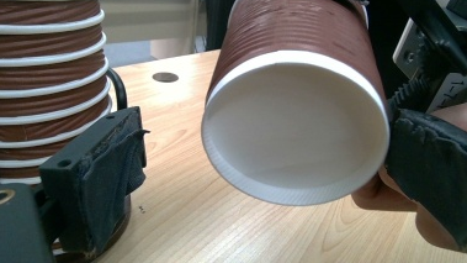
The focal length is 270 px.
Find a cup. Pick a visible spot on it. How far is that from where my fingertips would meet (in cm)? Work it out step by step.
Where the fingertips would meet: at (260, 132), depth ≈ 11.4 cm
Cup: at (295, 124), depth ≈ 8.5 cm
Forward = object depth − fingertip depth = 8.5 − 11.4 = -2.9 cm
Right of the fingertips ≈ 0.9 cm
Down from the fingertips ≈ -0.5 cm
Distance = √(forward² + right² + down²) = √((-2.9)² + 0.9² + (-0.5)²) = 3.1 cm
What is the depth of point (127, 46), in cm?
189.3
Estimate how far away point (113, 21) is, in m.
1.567
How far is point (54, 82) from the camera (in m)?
0.140
